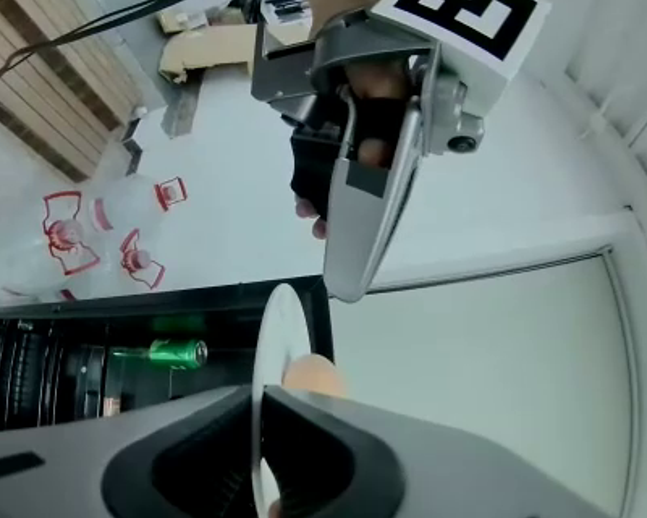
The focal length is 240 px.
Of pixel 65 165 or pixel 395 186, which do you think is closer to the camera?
pixel 395 186

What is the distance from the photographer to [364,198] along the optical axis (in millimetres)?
120

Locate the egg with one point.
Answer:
(314, 373)

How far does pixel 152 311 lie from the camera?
29.2 cm

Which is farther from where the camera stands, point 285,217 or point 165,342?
point 285,217

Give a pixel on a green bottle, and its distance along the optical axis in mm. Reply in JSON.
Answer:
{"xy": [156, 353], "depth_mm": 395}

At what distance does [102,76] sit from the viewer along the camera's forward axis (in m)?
0.67

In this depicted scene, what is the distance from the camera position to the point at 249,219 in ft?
3.00

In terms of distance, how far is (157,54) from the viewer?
961 millimetres

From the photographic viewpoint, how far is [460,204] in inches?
35.48

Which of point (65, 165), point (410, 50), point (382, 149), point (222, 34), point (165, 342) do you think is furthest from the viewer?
point (222, 34)

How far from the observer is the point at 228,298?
0.990 feet

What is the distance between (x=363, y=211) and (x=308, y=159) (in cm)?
8.1

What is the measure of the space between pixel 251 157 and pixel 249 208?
273mm

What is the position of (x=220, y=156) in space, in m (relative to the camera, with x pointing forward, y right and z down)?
(1.031, -0.467, -0.495)

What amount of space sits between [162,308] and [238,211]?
2.278 ft

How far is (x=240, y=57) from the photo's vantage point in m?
1.09

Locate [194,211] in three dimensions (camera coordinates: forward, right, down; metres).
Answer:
(0.918, -0.533, -0.207)

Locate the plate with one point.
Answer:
(274, 350)

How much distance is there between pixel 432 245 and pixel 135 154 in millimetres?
1535
